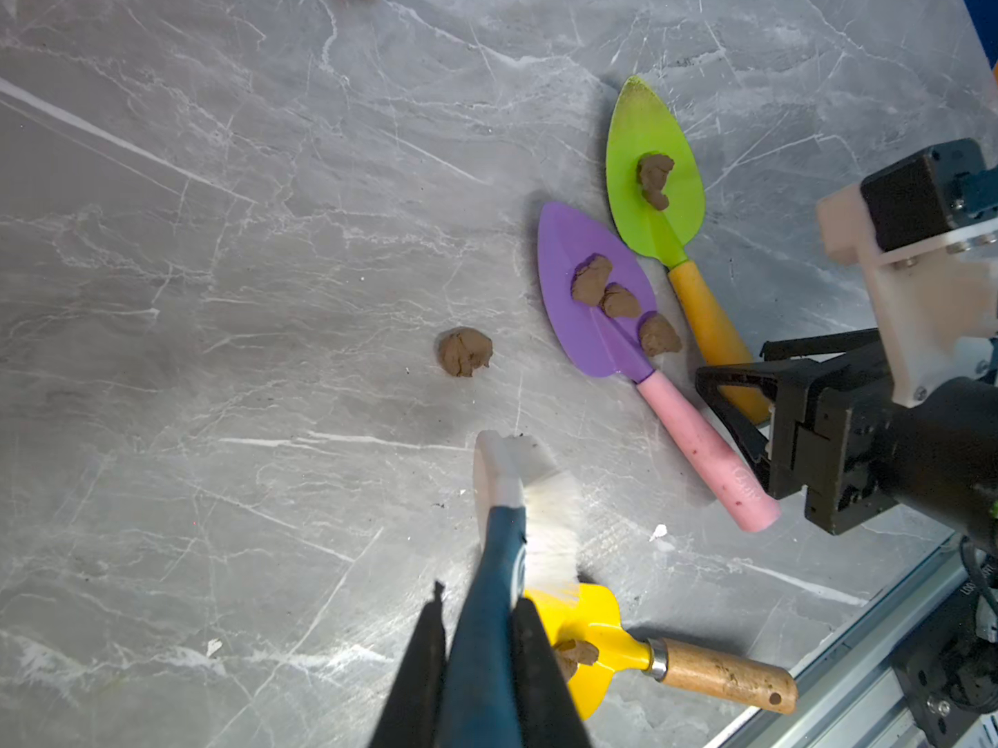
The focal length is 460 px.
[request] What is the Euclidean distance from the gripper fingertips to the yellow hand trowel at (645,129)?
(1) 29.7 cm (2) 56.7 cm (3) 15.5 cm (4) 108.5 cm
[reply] 1
